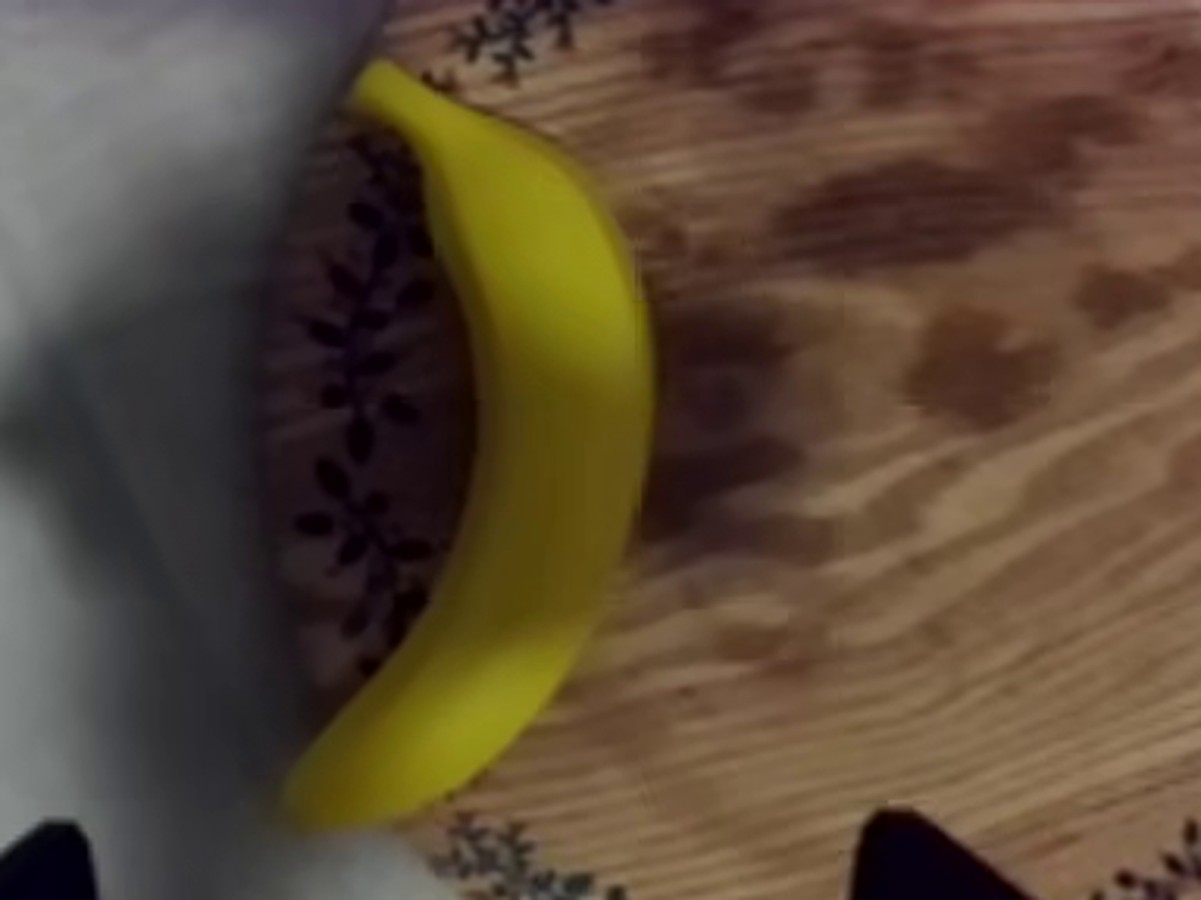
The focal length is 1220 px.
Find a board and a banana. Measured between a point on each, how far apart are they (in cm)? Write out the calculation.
Board: pixel (999, 595), depth ≈ 26.5 cm
Banana: pixel (539, 407), depth ≈ 20.9 cm
Difference across the image ≈ 11.2 cm
Depth difference = 26.5 - 20.9 = 5.6 cm
Straight-line distance = √(difference across the image² + depth difference²) = √(11.2² + 5.6²) = 12.5 cm
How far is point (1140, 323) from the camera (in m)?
0.251
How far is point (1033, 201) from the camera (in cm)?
24.2
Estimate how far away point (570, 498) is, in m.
0.211
